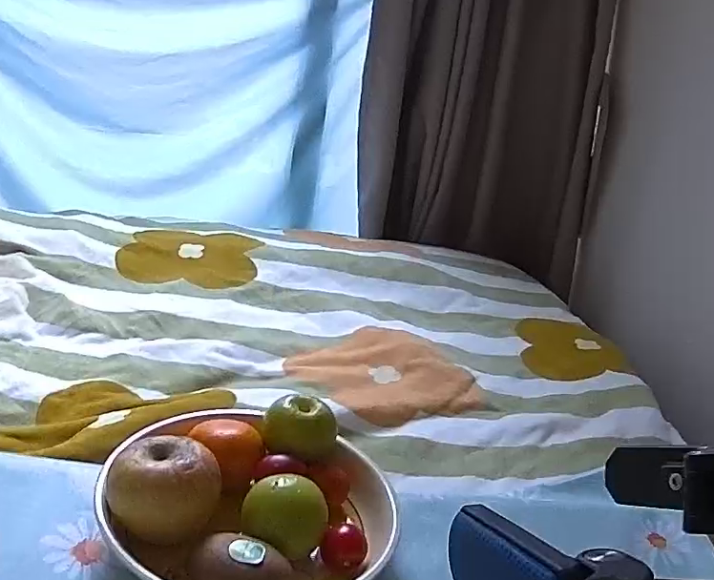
The camera sees the spot at [671, 288] at a depth of 131.4 cm.
From the viewpoint of this photo, the spot at [487, 403] is 102.1 cm away.
In camera coordinates, the spot at [317, 375] has a depth of 102.3 cm.
Comparing the spot at [525, 579] with the spot at [628, 195], the nearer to the camera is the spot at [525, 579].
How much farther the spot at [334, 24] is than the spot at [181, 549] from the camera: 125.0 cm.
The direct distance between the spot at [317, 375] and the spot at [628, 195] works out to 87.4 cm.
